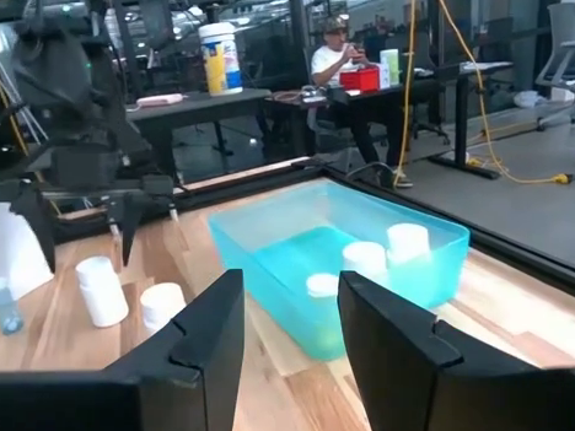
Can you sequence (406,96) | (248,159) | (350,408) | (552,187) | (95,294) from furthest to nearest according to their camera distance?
(248,159)
(552,187)
(406,96)
(95,294)
(350,408)

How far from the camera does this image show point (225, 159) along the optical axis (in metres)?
3.877

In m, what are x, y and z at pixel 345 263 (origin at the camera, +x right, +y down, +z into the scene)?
(0.052, 0.043, 0.362)

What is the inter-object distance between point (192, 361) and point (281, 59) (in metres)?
3.635

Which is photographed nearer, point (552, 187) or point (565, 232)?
point (565, 232)

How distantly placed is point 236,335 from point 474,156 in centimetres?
404.7

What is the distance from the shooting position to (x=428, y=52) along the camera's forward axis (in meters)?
3.339

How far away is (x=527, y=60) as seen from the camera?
13.527 feet

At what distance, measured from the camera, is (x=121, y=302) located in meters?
0.437

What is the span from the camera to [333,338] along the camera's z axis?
0.332 meters

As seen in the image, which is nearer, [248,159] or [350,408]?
[350,408]

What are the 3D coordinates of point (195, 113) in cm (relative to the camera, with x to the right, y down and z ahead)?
(-27.7, -30.8, 118.2)

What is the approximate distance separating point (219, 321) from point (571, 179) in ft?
12.044

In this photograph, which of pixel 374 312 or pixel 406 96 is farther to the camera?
pixel 406 96

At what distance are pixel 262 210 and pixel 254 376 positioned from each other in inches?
10.24

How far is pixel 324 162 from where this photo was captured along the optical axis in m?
0.877

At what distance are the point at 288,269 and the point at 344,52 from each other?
2616mm

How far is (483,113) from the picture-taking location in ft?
12.877

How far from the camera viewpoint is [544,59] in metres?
4.105

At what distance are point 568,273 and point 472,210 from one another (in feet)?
8.503

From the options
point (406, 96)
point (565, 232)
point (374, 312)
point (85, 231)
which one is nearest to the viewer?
point (374, 312)

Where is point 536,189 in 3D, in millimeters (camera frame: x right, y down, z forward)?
(1792, -186, 2983)

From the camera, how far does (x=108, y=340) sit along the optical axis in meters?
0.406
